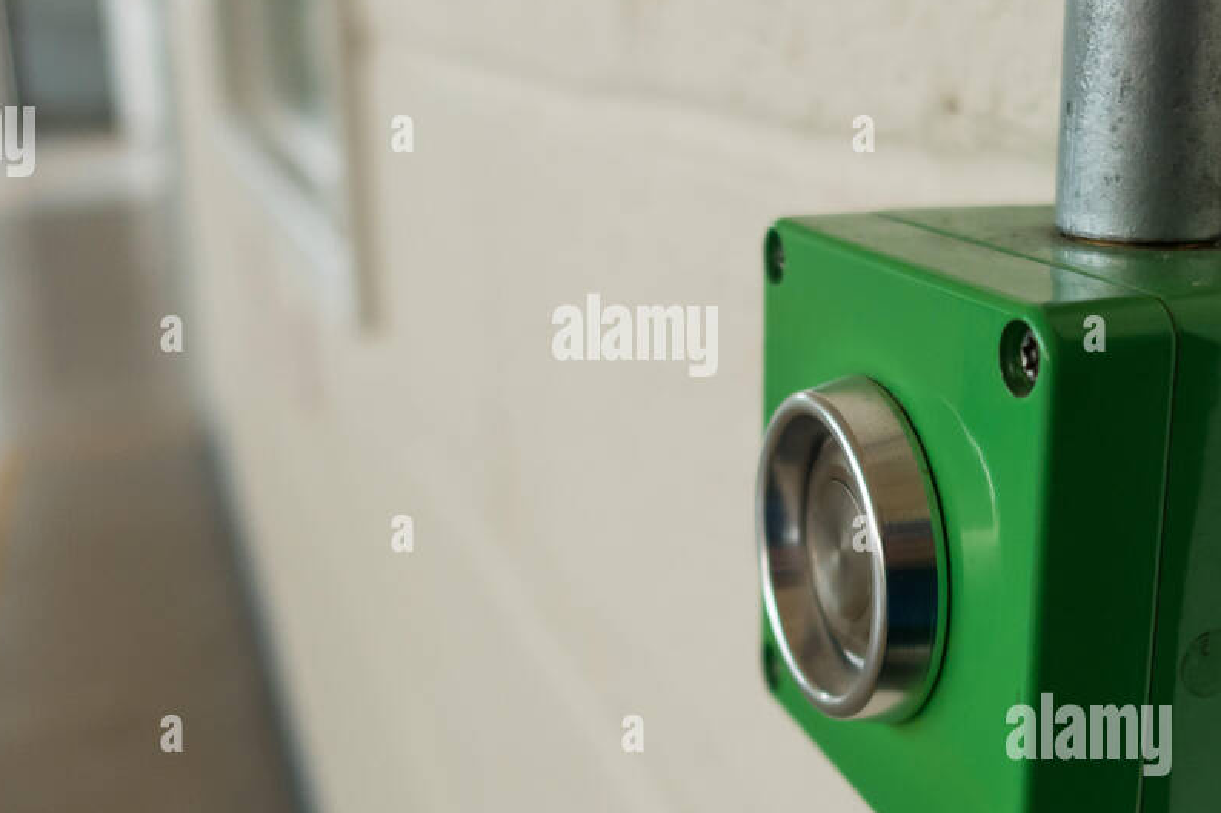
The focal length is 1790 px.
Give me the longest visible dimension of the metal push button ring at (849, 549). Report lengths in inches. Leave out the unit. 1.7
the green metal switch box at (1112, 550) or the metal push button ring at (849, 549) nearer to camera green metal switch box
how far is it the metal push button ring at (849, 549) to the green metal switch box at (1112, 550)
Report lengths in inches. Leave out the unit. 1.9
